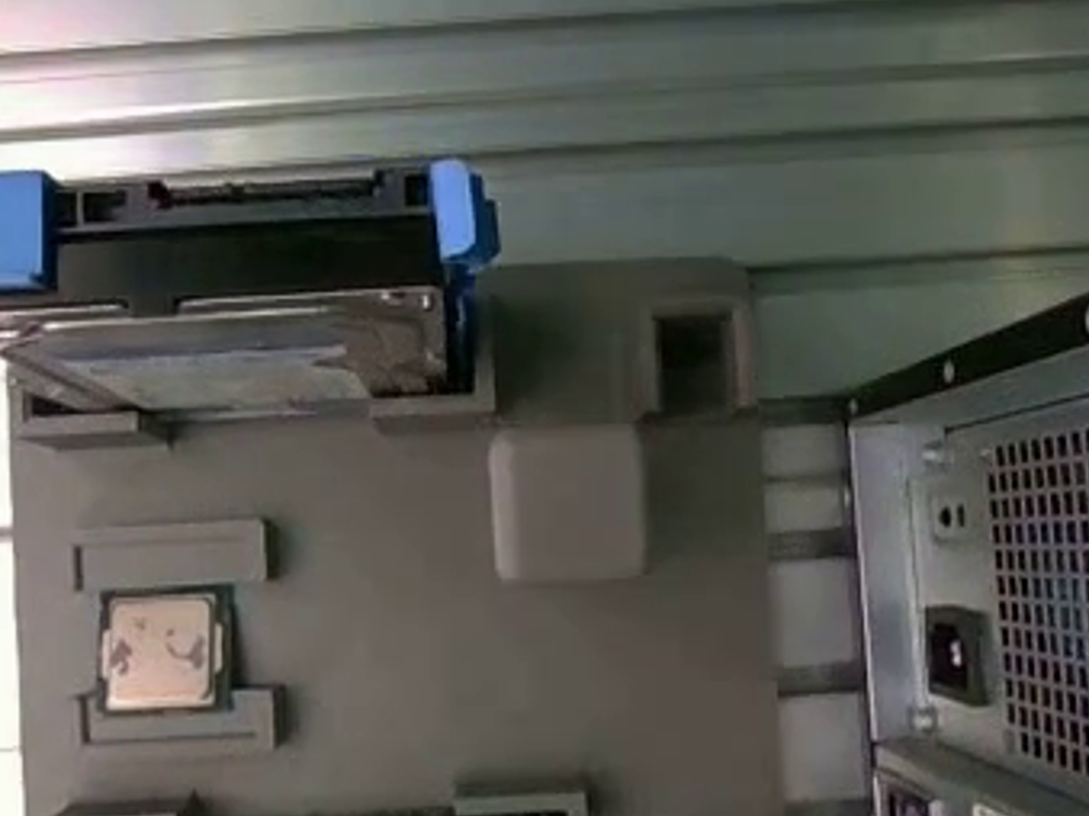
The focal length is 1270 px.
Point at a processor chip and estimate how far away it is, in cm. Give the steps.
Position in the image: (165, 637)
Edge pixels: (104, 653), (220, 653)
Size in pixels = 220 − 104 = 116 px
Physical size ≈ 3.3 cm
Depth = focal length × physical size ÷ size in pixels = 1270 × 3.3 ÷ 116 = 36.1 cm
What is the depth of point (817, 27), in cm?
38.4
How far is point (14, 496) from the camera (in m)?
0.368
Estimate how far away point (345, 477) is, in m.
0.368
